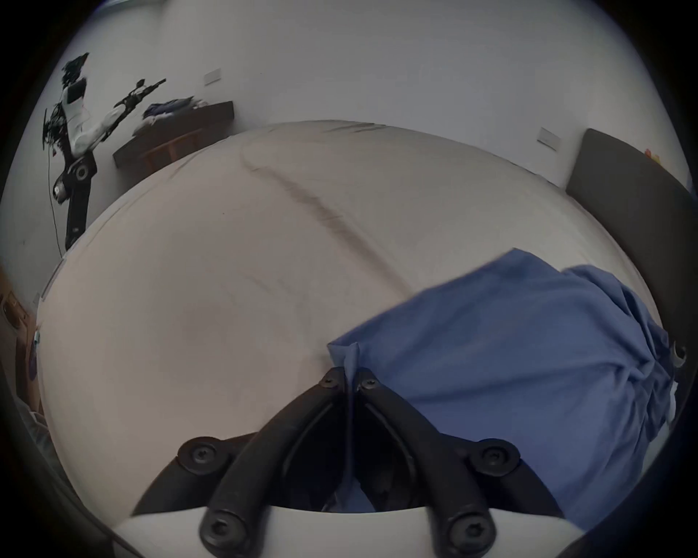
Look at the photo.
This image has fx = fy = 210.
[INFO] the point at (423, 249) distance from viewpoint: 18.9 centimeters
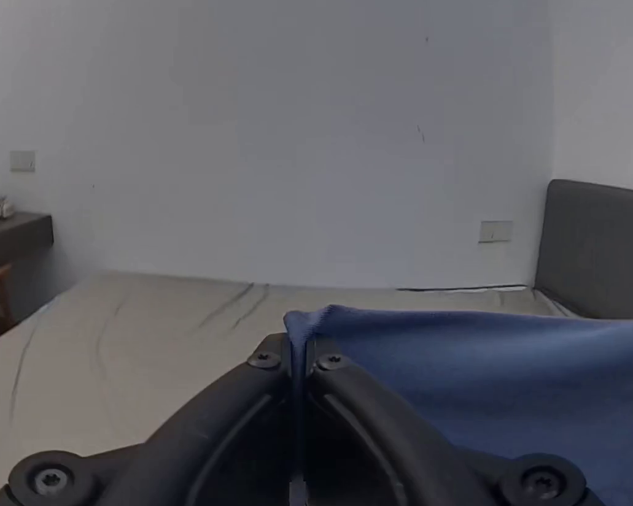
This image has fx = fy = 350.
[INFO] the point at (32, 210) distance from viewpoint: 128.4 centimeters
